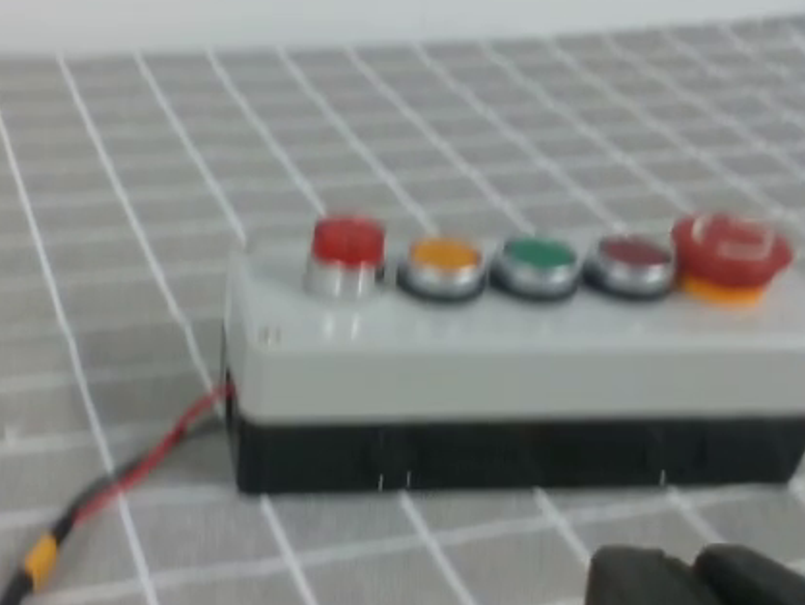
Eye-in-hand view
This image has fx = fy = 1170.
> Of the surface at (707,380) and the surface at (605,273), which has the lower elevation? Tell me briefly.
The surface at (707,380) is lower.
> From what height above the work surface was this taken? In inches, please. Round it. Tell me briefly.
It's 10 inches up.
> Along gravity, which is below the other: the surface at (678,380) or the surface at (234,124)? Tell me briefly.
It's the surface at (234,124).
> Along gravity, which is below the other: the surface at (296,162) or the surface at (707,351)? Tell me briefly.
The surface at (296,162) is lower.
